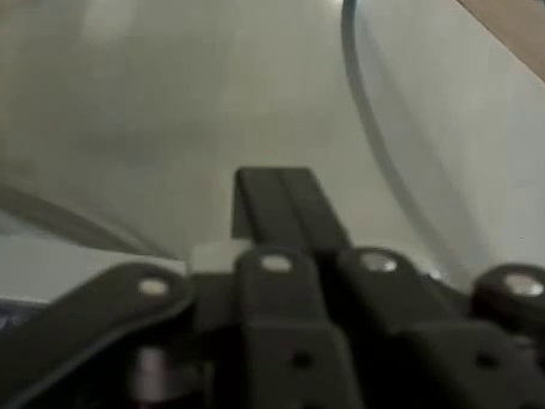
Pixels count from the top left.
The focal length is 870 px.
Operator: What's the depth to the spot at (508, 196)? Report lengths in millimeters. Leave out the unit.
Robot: 345
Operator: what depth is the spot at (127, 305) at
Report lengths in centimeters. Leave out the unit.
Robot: 11.6
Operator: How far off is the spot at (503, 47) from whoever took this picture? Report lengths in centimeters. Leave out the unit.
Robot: 48.7
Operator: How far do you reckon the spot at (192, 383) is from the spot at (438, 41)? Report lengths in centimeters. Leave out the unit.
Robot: 37.4
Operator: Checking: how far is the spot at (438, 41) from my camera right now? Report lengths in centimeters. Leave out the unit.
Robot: 47.1
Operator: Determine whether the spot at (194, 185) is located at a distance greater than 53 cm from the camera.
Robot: no
